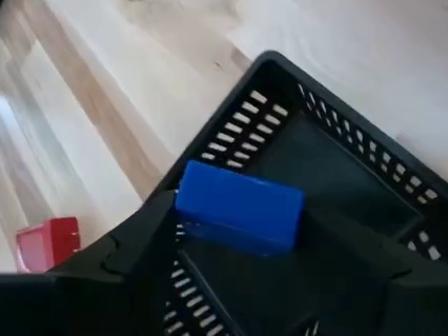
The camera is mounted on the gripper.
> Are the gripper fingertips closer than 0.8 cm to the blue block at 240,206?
No
